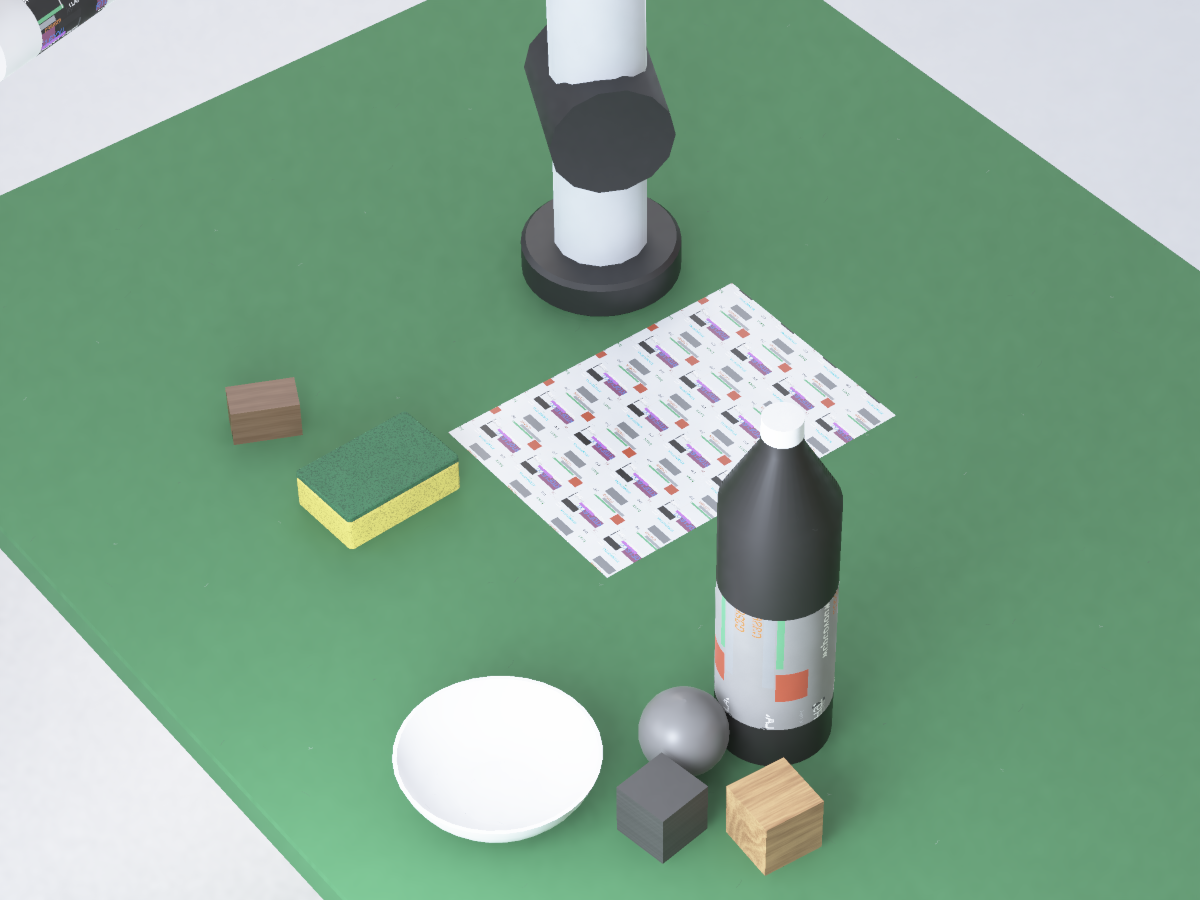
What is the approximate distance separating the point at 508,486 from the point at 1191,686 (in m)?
0.562

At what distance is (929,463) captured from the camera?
2802 millimetres

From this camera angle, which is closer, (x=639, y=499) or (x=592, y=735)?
(x=592, y=735)

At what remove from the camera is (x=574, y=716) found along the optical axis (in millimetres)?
2557

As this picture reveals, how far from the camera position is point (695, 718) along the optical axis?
2521mm

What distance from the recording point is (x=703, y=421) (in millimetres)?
2840

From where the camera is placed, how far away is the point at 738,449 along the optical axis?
2.816 metres

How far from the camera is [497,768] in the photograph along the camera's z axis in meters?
2.567

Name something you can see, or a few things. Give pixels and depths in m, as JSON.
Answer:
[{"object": "block", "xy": [662, 807], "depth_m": 2.483}, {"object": "ball", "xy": [685, 728], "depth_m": 2.519}]

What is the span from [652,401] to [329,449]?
0.875 ft

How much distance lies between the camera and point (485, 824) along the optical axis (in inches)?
99.54

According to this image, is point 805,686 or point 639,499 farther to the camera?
point 639,499

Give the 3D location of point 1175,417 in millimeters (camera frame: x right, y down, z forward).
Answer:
(467, -26, 2837)

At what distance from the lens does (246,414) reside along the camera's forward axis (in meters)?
2.807

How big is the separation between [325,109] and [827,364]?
556 millimetres

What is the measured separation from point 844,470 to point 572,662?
30.0 centimetres

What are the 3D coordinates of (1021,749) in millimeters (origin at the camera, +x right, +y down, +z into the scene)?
(311, 221, 2580)

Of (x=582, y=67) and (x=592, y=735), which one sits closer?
(x=592, y=735)
